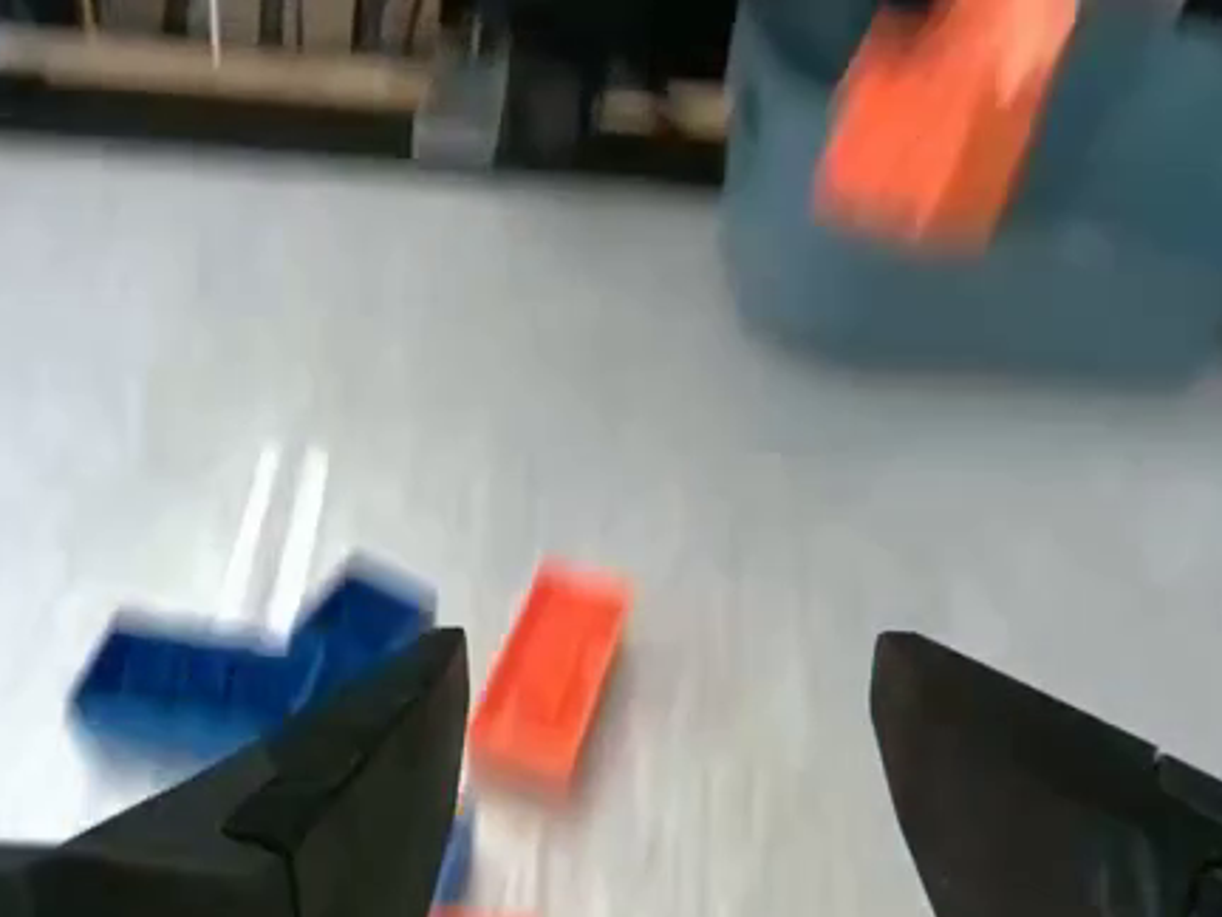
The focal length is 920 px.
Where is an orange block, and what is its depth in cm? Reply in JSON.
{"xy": [946, 83], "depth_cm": 16.8}
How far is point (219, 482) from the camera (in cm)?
35.0
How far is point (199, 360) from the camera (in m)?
0.402
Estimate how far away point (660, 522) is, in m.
0.356
